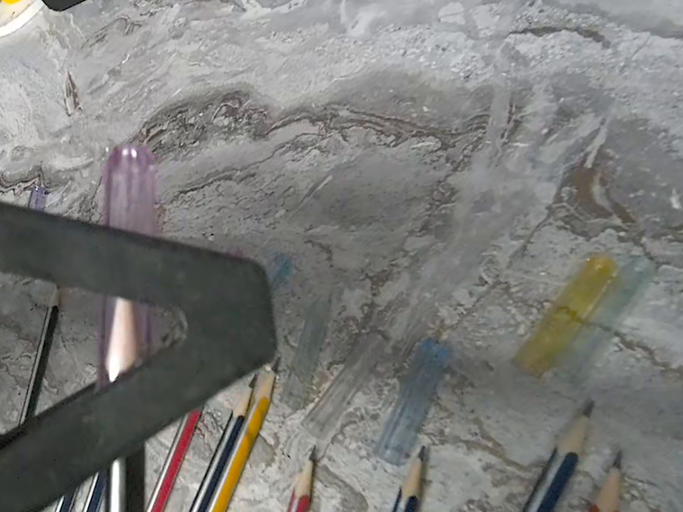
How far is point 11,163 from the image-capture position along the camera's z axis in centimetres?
40.0

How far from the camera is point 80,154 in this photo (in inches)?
14.85

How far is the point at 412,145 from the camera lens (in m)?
0.30

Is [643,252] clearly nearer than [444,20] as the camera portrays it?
Yes

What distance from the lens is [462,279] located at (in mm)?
263

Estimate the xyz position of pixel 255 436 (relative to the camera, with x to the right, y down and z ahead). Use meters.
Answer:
(-0.038, 0.075, 0.249)

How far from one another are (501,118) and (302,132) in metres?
0.09

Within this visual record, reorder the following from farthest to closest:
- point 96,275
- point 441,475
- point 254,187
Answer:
point 254,187 > point 441,475 > point 96,275

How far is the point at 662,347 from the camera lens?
0.773ft

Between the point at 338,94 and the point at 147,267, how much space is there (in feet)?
0.87

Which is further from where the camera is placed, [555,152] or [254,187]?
[254,187]

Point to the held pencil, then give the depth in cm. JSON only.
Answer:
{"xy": [116, 497], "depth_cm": 8.5}

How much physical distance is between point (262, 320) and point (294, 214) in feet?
0.69

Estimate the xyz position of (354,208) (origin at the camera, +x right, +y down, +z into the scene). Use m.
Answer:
(0.003, -0.022, 0.293)

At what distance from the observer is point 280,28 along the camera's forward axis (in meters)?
0.37

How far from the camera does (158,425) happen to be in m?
0.08

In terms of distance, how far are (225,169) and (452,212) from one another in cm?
12.6

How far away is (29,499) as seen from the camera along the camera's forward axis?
0.07 metres
